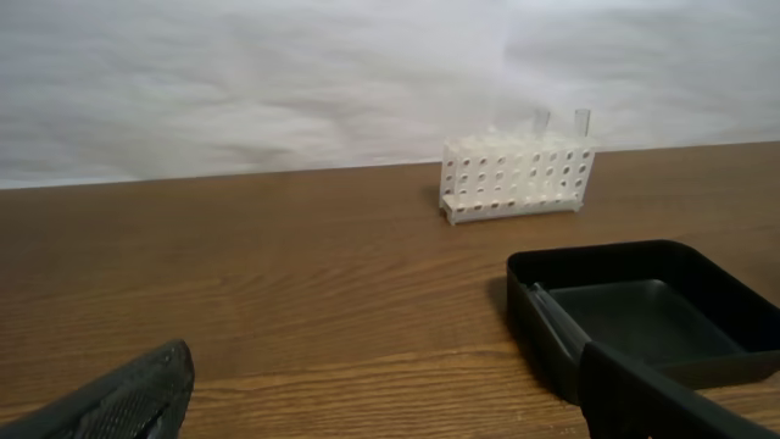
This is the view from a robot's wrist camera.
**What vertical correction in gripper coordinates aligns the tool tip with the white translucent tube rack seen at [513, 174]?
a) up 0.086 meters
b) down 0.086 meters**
b)

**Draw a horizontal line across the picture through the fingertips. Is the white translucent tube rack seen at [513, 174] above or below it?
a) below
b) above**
b)

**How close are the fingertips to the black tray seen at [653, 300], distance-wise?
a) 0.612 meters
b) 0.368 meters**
b)

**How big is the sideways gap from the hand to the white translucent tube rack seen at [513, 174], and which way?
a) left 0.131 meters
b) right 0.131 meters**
b)

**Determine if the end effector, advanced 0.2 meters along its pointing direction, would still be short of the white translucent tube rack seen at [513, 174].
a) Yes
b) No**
a)

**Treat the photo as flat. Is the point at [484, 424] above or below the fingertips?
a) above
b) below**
b)

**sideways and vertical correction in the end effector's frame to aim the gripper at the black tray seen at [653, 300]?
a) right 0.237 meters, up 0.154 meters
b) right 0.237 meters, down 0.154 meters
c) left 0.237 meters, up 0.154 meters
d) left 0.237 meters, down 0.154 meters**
b)

